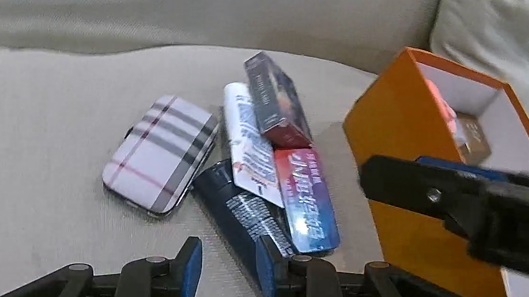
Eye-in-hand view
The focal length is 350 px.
Give me the depth of the plaid case. 24.6 cm.
To pick up the plaid case, how wide is it across? 5.9 cm.
Please determine how far apart the beige pillow at [504, 10] and the orange box at [397, 119] are. 29.5 cm.
Which sits further from the lens, the orange box or the beige pillow? The beige pillow.
